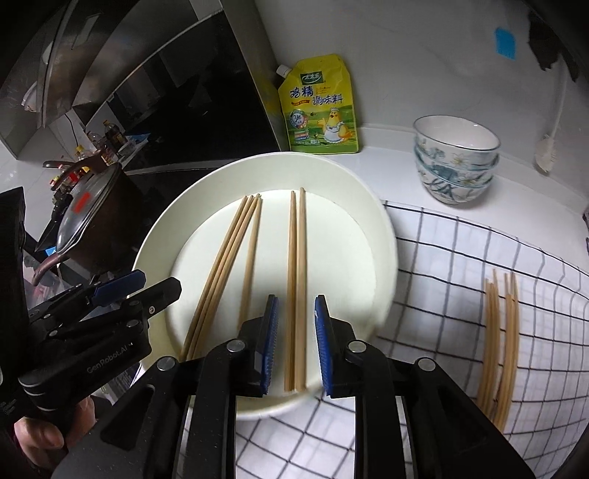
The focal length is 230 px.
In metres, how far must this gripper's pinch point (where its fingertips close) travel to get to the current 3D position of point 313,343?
0.081

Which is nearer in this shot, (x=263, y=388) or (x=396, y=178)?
(x=263, y=388)

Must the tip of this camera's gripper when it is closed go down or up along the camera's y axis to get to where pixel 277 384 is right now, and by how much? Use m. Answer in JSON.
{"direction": "down", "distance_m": 0.082}

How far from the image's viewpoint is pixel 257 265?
0.251 meters

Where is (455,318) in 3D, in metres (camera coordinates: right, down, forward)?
(0.166, 0.070, 0.185)

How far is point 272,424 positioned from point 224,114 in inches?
17.66

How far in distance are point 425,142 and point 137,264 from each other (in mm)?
371

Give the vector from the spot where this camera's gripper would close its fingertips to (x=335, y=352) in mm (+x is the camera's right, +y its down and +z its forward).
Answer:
(14, 1, -52)

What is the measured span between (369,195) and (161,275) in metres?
0.273

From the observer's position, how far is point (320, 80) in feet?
0.937

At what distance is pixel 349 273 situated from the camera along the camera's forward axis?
0.220 metres

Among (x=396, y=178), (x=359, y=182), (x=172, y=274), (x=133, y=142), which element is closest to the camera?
(x=359, y=182)

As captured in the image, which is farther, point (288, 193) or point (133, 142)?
point (133, 142)

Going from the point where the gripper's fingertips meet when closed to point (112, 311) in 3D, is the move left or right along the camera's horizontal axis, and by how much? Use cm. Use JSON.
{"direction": "left", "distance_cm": 10.6}

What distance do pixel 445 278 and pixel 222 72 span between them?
41.1 cm

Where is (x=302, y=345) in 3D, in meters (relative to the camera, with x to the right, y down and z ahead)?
(0.006, 0.085, 0.192)

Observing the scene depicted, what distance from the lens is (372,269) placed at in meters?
0.215

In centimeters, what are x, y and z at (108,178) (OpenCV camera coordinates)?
(-28.4, -10.9, 24.1)

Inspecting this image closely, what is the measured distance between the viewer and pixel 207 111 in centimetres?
33.0

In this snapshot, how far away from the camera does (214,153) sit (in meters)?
0.429

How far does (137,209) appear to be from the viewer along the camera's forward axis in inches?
12.04

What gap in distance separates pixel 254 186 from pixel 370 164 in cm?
18.9

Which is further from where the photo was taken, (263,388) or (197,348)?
(197,348)

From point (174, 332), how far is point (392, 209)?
304 mm

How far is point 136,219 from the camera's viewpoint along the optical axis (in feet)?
0.984

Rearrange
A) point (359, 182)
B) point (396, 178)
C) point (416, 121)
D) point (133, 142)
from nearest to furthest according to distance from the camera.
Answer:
1. point (359, 182)
2. point (416, 121)
3. point (396, 178)
4. point (133, 142)

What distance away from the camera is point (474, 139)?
0.671ft
